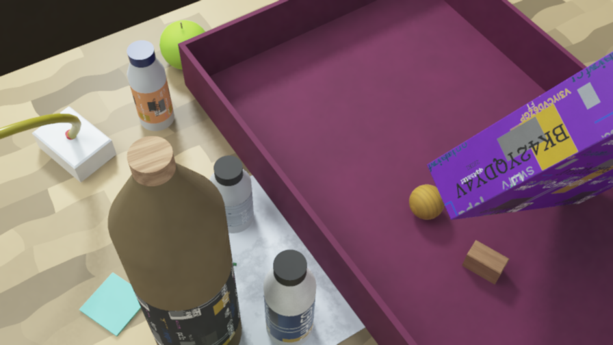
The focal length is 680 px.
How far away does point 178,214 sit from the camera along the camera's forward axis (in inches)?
18.71

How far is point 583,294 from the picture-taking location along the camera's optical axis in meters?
0.738

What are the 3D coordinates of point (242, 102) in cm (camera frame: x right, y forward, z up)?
(-8.2, 87.9, 9.0)

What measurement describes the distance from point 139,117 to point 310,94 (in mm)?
218

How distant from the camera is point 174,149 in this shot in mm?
838

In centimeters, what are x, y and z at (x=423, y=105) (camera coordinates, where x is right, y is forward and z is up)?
(15.2, 88.3, 8.6)

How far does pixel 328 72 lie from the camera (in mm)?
912

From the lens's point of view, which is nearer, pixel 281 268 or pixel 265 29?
pixel 281 268

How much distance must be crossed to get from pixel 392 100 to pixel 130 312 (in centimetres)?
41.8

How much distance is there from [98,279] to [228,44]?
1.110ft

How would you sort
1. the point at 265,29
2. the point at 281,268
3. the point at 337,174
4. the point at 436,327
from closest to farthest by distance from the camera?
the point at 281,268, the point at 436,327, the point at 337,174, the point at 265,29

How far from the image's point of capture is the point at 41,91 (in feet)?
2.905

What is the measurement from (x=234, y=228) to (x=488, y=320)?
291mm

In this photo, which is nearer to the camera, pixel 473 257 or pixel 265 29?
pixel 473 257

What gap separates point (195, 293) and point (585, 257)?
45.9 centimetres

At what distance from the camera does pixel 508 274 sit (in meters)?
0.749

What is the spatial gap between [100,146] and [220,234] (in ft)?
1.141

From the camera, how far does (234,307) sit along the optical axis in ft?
2.060

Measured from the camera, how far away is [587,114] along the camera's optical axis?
0.516 metres

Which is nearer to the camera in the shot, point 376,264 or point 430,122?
point 376,264

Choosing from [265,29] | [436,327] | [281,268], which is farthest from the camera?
[265,29]

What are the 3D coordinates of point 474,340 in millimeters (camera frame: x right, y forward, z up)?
(173, 706, -173)

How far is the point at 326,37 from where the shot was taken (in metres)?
0.949
